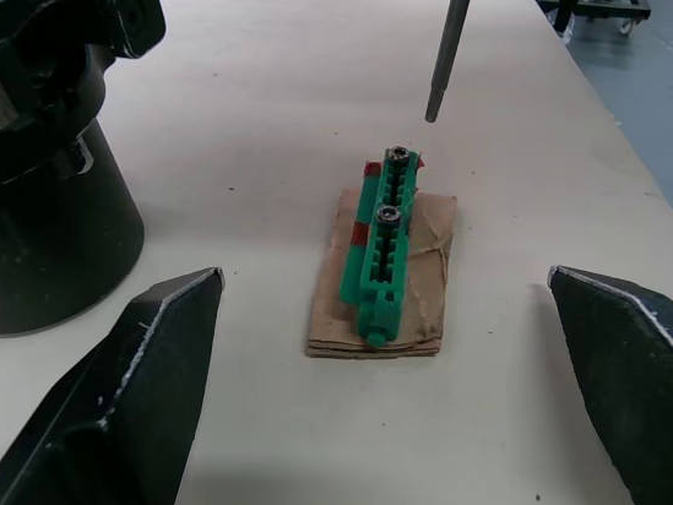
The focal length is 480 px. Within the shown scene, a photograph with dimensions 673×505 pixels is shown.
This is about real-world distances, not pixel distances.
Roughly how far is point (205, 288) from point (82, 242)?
31mm

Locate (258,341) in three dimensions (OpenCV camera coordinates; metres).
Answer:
(-0.017, 0.019, 0.105)

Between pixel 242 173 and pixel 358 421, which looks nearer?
pixel 358 421

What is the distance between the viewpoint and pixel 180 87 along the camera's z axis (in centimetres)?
18.3

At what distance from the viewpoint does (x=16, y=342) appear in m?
0.107

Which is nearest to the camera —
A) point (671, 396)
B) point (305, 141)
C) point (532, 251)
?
point (671, 396)

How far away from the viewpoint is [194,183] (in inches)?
5.61

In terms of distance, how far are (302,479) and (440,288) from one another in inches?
1.95

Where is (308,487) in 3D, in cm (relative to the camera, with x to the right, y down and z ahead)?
(-0.5, 4.1, 8.4)

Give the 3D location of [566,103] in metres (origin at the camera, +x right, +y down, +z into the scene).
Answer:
(0.081, -0.052, 0.165)

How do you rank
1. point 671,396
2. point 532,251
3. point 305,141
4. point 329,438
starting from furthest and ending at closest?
point 305,141, point 532,251, point 329,438, point 671,396

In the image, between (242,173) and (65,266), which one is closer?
(65,266)

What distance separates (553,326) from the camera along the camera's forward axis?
103 millimetres

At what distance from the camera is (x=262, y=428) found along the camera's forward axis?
9.1 centimetres

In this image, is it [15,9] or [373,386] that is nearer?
[15,9]

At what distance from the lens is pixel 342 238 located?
119 mm

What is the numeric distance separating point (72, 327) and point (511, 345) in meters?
0.097

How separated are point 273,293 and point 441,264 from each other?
1.57 inches

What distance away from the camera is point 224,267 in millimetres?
119

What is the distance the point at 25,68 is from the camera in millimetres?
67

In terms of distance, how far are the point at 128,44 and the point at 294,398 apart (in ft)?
0.229

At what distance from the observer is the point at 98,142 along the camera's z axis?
99mm

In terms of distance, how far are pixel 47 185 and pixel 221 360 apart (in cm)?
4.7
